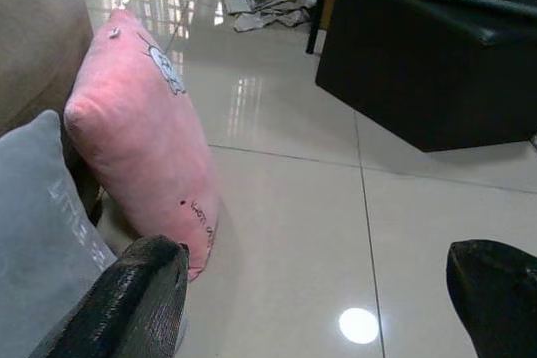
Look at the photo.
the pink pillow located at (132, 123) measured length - 33 cm
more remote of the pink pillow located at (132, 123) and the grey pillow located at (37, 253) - the pink pillow
